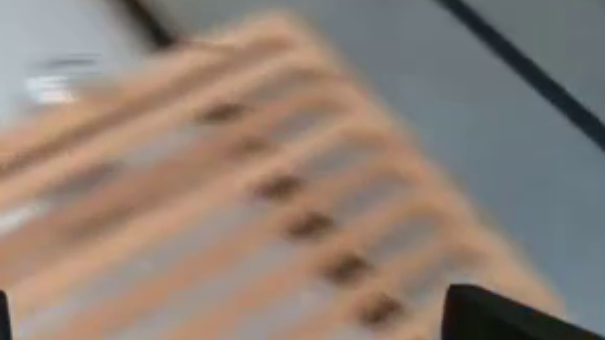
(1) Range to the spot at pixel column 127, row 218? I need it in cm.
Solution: 32.2 cm
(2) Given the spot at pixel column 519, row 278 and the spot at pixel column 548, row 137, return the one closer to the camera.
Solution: The spot at pixel column 519, row 278
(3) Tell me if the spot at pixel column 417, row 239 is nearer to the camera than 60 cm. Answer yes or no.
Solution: Yes
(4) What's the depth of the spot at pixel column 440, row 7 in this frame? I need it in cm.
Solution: 196.7 cm
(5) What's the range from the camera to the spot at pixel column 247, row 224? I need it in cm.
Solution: 33.5 cm
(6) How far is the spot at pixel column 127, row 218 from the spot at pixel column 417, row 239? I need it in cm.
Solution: 14.5 cm
